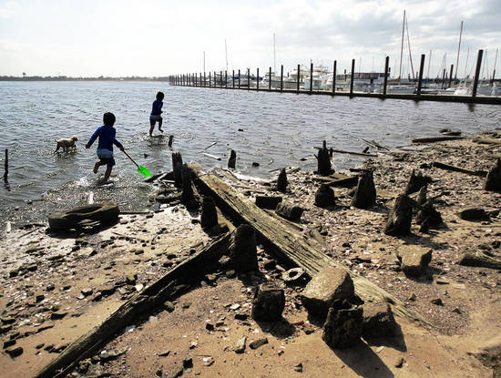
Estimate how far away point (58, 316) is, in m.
4.270
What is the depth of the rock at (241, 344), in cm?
350.8
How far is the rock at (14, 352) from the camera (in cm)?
368.8
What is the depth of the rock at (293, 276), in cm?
469.5
